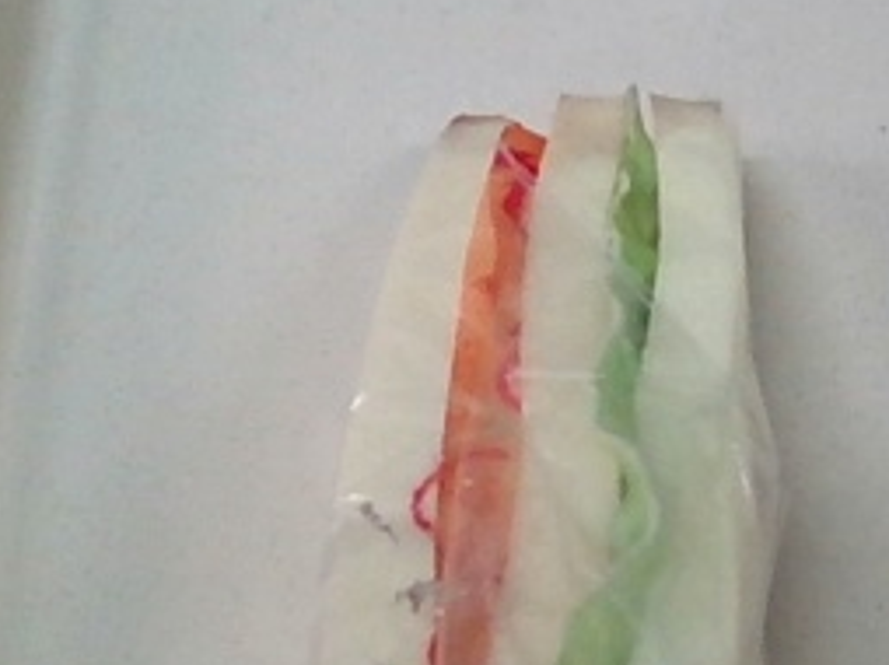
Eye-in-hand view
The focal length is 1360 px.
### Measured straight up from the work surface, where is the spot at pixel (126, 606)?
Its height is 0.0 cm.

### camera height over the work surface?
It's 22.7 cm up.

